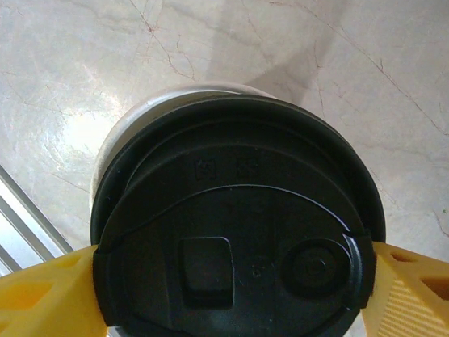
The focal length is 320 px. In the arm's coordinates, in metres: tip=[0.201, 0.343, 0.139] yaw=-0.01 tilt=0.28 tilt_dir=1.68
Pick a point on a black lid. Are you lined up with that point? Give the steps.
Black lid: pixel (237, 216)
Where the gripper would land: (234, 263)
Error right in the image ≈ 0.001 m
Error up in the image ≈ 0.019 m
Image right, in the arm's axes = (cos(yaw), sin(yaw)) = (cos(-0.01), sin(-0.01)) = (1.000, -0.010)
Image up, in the arm's axes = (-sin(yaw), cos(yaw)) = (0.010, 1.000)
Move = error right · image right + error up · image up = 0.001 · (1.000, -0.010) + 0.019 · (0.010, 1.000) = (0.001, 0.019) m
New position = tip + move = (0.201, 0.343) + (0.001, 0.019) = (0.202, 0.362) m
Length of the move = √(0.001² + 0.019²) = 0.019 m
Lined up (within 0.02 m)? 0.019 < 0.02, so yes
